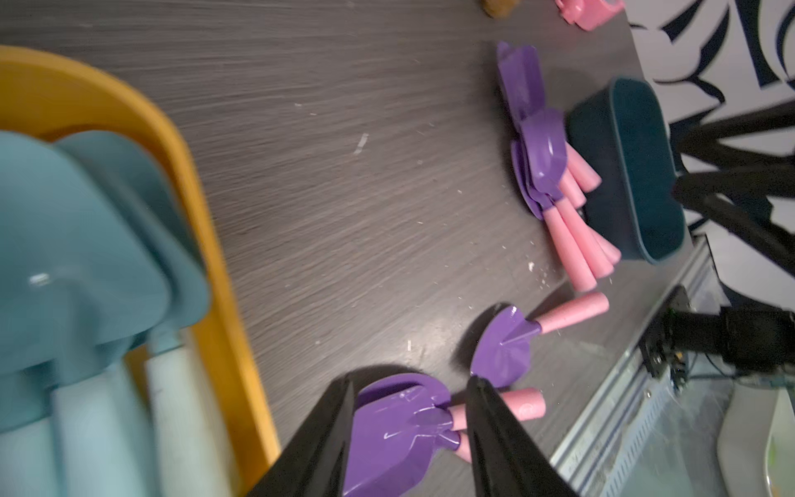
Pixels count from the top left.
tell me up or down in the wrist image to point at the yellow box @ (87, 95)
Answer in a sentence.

It's up.

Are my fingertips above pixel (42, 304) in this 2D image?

No.

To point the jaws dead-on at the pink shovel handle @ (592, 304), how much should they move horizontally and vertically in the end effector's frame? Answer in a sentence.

Shift 0.23 m right and 0.13 m down.

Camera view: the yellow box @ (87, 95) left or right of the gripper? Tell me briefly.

Left, that's it.

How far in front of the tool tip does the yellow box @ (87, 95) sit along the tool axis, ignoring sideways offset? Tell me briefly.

0.07 m.

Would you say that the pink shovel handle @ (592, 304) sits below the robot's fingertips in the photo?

No.

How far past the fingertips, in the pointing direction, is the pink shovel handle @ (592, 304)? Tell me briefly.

0.20 m or so.

